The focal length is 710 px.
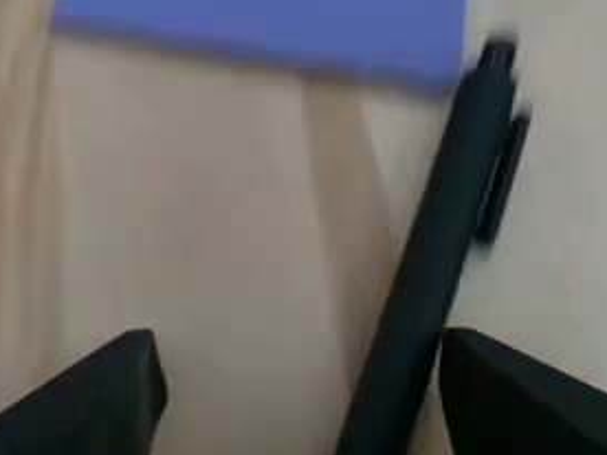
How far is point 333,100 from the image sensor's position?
130 mm

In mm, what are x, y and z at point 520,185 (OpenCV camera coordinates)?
(36, -7, 125)

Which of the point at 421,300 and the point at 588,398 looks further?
the point at 421,300

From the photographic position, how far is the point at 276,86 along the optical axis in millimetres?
130

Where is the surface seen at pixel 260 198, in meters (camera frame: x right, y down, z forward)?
(-0.008, -0.005, 0.122)

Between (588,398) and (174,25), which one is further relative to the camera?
(174,25)

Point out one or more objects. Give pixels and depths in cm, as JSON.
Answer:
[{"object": "black pen", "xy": [418, 304], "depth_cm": 11.2}]

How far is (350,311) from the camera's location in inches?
4.64

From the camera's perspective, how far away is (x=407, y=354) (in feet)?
0.357

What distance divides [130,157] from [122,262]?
1.9cm

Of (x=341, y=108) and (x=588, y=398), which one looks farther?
(x=341, y=108)

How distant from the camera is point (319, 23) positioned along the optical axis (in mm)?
132

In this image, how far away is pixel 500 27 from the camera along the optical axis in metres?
0.136

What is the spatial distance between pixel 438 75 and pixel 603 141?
1.21 inches

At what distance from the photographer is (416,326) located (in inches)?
4.35

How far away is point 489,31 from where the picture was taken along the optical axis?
0.135 m

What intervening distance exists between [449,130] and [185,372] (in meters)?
0.060
